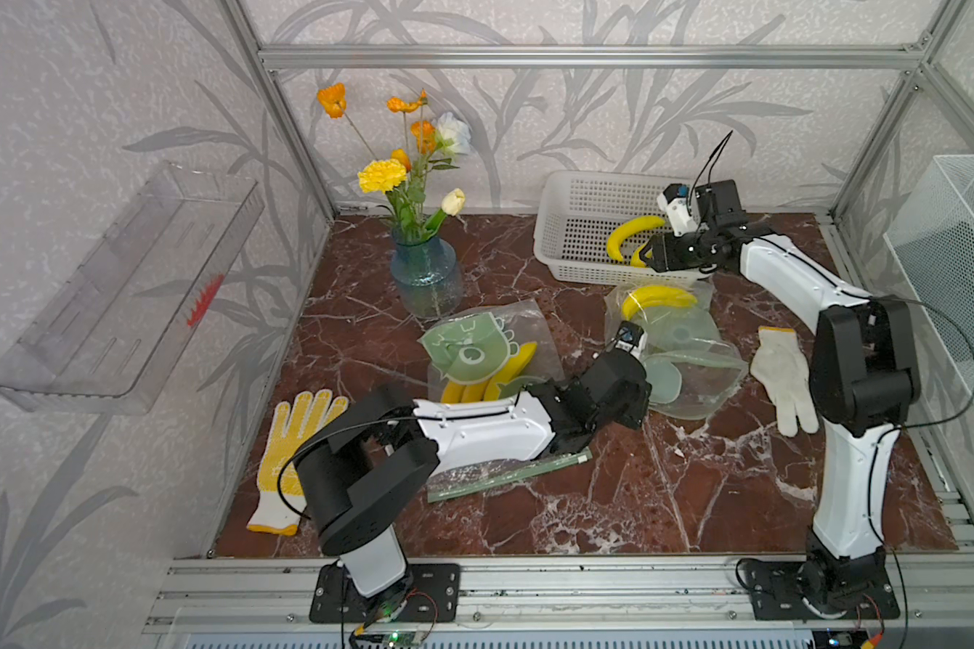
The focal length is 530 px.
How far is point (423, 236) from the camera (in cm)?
93.8
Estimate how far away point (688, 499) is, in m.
0.835
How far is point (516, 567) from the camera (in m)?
0.784
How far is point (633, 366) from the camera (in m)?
0.682
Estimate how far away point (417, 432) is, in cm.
48.4
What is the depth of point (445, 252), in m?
0.995
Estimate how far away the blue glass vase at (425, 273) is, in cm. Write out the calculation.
Real size: about 12.1 cm
Endpoints: (391, 273), (459, 273)
Size in the image = 459 - 391 = 68 px
Distance = focal length * real size / size in the image = 530 * 12.1 / 68 = 94.3 cm
